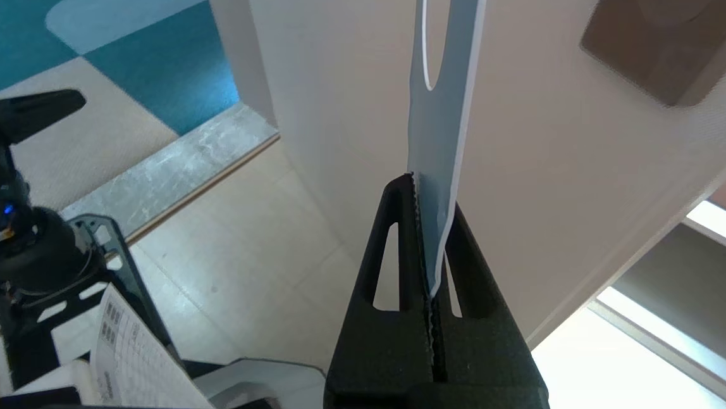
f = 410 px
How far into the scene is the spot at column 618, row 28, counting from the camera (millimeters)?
229 mm

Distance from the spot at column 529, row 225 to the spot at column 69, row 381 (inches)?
14.4 in

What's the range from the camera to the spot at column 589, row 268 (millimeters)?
341 mm

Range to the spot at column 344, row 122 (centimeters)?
72.8 cm

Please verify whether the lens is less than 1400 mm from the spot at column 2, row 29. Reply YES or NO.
NO

